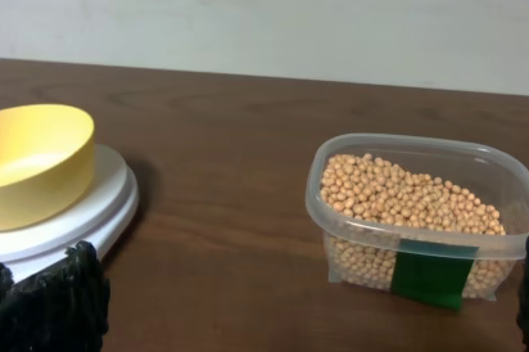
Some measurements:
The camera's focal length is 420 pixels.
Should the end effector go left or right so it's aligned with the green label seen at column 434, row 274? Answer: From what I can see, right.
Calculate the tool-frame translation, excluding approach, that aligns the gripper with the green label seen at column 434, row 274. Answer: Shift 3.2in right and 4.6in down.
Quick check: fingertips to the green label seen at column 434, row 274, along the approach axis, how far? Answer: About 5.2in, forward only.
